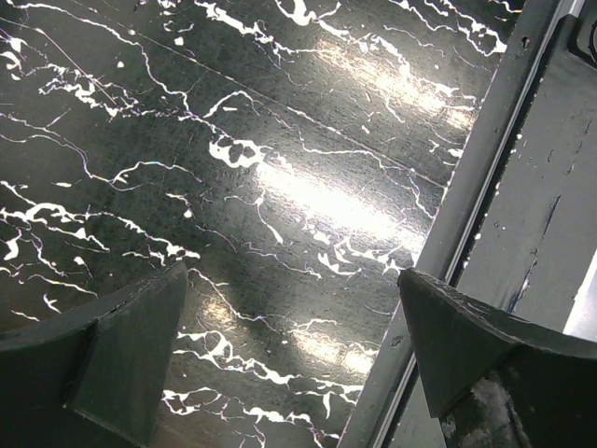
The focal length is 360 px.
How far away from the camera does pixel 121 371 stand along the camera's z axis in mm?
93

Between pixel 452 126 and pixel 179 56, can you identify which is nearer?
pixel 179 56

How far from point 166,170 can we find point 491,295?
30.5 centimetres

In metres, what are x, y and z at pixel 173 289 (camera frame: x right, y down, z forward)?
(-0.045, 0.022, 0.130)

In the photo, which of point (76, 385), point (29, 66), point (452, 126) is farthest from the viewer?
point (452, 126)

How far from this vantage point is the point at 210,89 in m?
0.29

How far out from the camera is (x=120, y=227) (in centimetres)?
28.5

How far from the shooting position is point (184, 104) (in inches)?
11.35

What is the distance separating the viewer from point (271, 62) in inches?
11.71

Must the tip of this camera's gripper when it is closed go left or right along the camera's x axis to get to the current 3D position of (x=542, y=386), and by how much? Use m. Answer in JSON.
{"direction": "right", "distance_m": 0.046}

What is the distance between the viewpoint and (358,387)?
32.0cm

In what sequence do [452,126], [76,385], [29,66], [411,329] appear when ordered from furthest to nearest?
1. [452,126]
2. [29,66]
3. [411,329]
4. [76,385]

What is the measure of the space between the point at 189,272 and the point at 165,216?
0.05m

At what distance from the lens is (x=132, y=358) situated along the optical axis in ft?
0.33

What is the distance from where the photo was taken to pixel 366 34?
1.011 feet

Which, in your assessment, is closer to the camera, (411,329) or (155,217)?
(411,329)

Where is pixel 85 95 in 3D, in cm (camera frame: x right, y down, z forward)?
(-16.5, -10.1, 27.7)

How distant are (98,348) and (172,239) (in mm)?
217

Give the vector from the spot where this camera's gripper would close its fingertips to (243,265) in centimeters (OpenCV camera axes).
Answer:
(-4.4, 1.2, 15.1)

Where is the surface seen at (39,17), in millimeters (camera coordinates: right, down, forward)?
(-196, -158, 271)

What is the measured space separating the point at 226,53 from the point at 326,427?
1.074 feet

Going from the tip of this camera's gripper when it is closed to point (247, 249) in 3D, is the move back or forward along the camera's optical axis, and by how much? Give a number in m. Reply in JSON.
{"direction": "forward", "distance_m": 0.151}

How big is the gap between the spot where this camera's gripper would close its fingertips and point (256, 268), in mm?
157

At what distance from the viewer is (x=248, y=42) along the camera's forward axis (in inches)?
11.57

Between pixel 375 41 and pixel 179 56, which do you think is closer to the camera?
pixel 179 56

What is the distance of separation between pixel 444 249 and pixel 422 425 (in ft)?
0.53

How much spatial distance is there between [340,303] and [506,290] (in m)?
0.16
